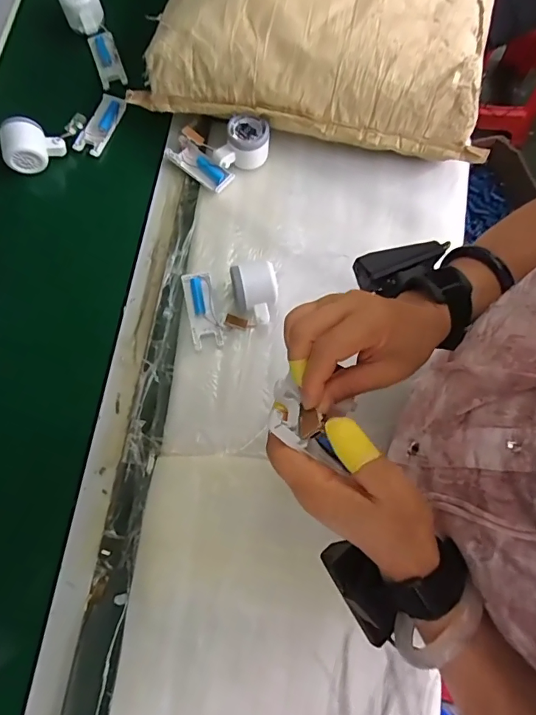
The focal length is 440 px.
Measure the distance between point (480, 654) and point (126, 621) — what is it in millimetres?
385

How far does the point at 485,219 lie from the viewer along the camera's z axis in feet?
4.325

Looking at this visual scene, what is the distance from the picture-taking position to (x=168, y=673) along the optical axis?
19.47 inches

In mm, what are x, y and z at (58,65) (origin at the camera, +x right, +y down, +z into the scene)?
(-336, -468, 705)

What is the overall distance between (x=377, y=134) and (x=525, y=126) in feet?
3.722

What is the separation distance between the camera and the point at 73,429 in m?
0.836

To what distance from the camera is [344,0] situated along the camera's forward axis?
1.822 ft

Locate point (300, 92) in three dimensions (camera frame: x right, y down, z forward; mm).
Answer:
(41, -339, 569)

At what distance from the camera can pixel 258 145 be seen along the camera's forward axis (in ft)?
1.991

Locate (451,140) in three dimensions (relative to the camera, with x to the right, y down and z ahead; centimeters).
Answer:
(24.8, -29.5, 60.9)

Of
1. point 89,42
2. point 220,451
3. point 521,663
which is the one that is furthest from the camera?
point 89,42

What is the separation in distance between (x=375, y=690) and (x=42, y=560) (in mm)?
537

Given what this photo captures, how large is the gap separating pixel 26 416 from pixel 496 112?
1530mm

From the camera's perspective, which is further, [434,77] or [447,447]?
[434,77]

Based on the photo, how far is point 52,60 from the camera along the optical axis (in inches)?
27.76

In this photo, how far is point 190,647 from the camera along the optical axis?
1.656 ft

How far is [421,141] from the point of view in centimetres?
60.1

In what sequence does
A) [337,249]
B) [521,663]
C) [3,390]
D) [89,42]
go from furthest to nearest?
[3,390] > [89,42] > [337,249] > [521,663]

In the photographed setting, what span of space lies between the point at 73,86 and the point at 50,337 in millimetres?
426

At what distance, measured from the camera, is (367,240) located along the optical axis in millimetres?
629

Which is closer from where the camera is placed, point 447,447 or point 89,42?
point 447,447

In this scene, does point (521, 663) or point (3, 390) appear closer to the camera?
point (521, 663)

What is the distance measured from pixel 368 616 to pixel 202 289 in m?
0.422
